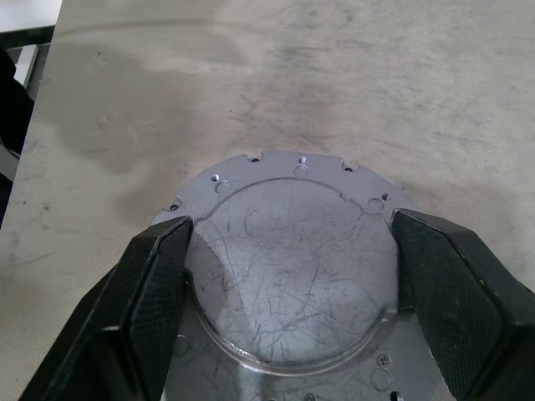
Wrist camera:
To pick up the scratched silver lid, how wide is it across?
The true width of the scratched silver lid is 2.8 in.
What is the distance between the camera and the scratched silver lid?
The distance from the camera to the scratched silver lid comes out to 3.6 in.
